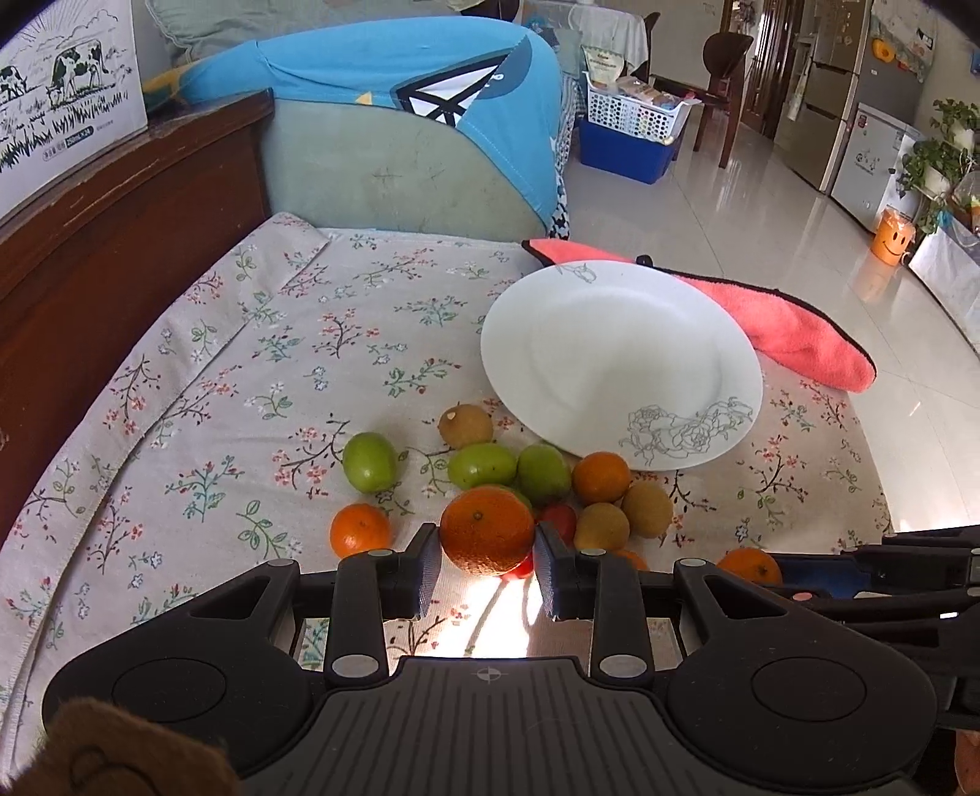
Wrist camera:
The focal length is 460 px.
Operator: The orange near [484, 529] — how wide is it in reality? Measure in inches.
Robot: Looks like 1.2 inches.
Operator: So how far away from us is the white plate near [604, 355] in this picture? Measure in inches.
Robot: I'd say 12.7 inches.
